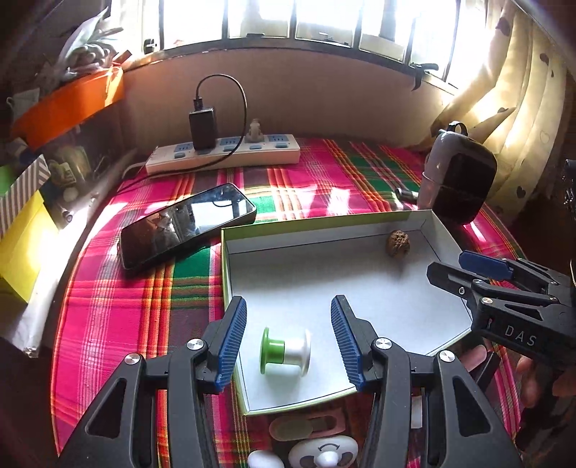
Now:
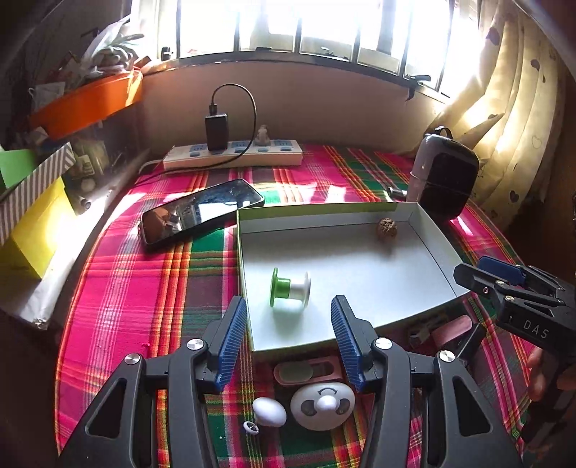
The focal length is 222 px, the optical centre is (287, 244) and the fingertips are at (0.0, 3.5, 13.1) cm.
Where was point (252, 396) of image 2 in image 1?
[248, 446]
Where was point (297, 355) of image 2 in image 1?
[295, 412]
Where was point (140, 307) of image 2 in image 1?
[122, 344]
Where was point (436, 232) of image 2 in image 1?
[451, 243]
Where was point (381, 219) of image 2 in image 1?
[392, 231]
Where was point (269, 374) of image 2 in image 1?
[265, 424]
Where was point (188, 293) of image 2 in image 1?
[171, 330]
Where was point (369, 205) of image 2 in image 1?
[379, 215]
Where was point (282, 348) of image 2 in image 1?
[278, 409]
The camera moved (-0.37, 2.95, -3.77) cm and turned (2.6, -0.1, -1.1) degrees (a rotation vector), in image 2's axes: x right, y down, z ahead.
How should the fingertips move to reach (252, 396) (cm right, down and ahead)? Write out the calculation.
In image 1: (248, 446)
Lens distortion: too large to triangulate
Depth ≈ 13.4 cm
Right of the camera ≈ -2.6 cm
Down from the camera ≈ 11.1 cm
Offset = (right, down, depth) - fingertips = (-2.6, 11.1, 13.4) - (0.0, 3.5, 13.1) = (-2.6, 7.6, 0.3) cm
If I closed now, would that point be between the fingertips? no
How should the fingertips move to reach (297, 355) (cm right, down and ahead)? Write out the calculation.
In image 1: (295, 412)
Lens distortion: too large to triangulate
Depth ≈ 14.3 cm
Right of the camera ≈ 0.7 cm
Down from the camera ≈ 7.8 cm
Offset = (right, down, depth) - fingertips = (0.7, 7.8, 14.3) - (0.0, 3.5, 13.1) = (0.7, 4.3, 1.2) cm
If I closed now, would that point be between the fingertips? no
